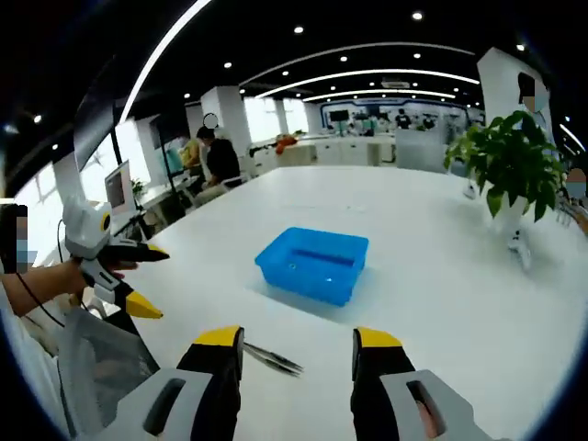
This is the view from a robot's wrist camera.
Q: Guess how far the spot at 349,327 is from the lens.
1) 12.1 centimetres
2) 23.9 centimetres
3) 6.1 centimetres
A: 2)
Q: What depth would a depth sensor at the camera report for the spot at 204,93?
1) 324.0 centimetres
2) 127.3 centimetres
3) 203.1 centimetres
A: 1)
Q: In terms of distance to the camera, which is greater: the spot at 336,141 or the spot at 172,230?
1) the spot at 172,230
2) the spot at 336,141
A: 2)
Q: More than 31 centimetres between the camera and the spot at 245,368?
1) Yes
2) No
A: 2)
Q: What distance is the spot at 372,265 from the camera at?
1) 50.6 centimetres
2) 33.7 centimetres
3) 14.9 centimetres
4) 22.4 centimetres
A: 2)
